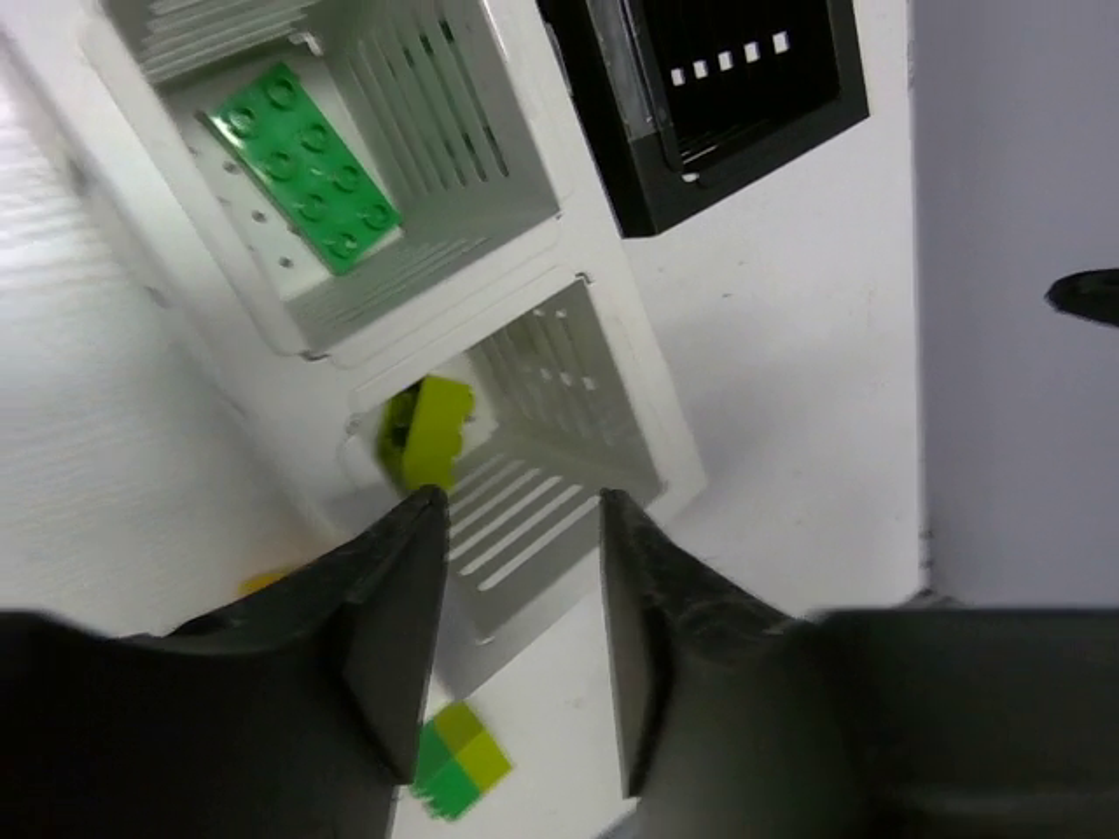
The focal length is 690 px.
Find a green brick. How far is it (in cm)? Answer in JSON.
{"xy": [270, 123], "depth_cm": 22.3}
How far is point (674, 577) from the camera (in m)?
0.092
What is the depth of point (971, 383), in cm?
54.5
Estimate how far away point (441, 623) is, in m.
0.182
